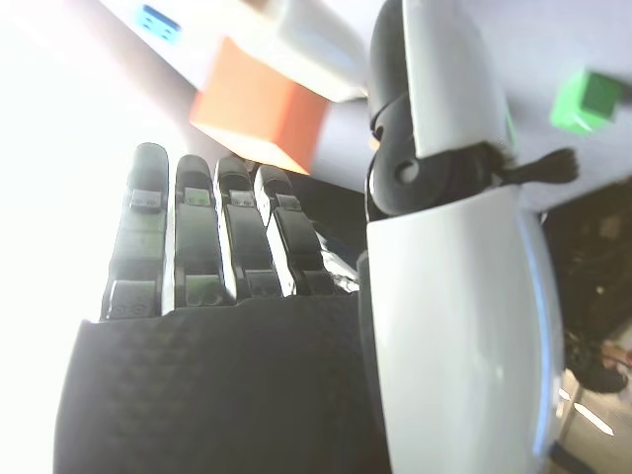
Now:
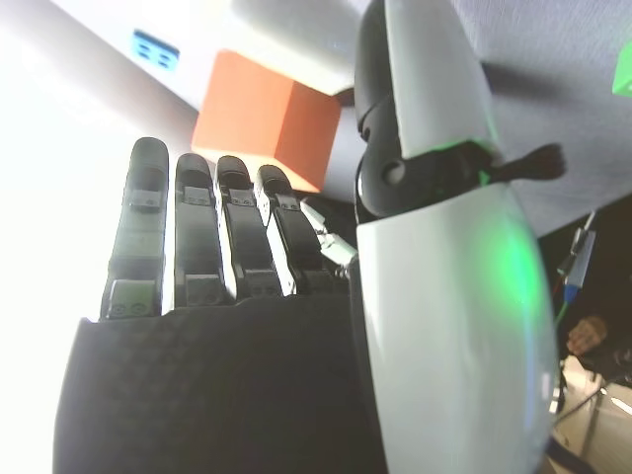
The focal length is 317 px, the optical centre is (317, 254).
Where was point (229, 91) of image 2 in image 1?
[232, 75]
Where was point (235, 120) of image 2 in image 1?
[236, 104]
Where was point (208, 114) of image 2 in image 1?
[211, 94]
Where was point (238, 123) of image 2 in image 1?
[239, 107]
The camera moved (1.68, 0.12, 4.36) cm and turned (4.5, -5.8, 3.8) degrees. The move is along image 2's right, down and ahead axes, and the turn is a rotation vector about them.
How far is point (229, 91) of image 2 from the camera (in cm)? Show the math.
In image 1: (232, 75)
Lens distortion: small
Without the rotation = (232, 75) rotated by (-4.5, 5.8, -3.8) degrees = (258, 115)
Parallax in x = 258 - 229 = 29 px
Pixels from centre = 258 - 317 = -59 px
Depth = (focal length * move right - pixels from centre * move ahead) / parallax = (317 * 1.68 - (-59) * 4.36) / 29 = (532.56 - (-257.24)) / 29 = 789.8 / 29 = 27.2 cm
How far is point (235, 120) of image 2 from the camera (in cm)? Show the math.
In image 1: (236, 104)
Lens distortion: small
Without the rotation = (236, 104) rotated by (-4.5, 5.8, -3.8) degrees = (263, 141)
Parallax in x = 263 - 235 = 28 px
Pixels from centre = 263 - 317 = -54 px
Depth = (focal length * move right - pixels from centre * move ahead) / parallax = (317 * 1.68 - (-54) * 4.36) / 28 = (532.56 - (-235.44)) / 28 = 768 / 28 = 27.4 cm
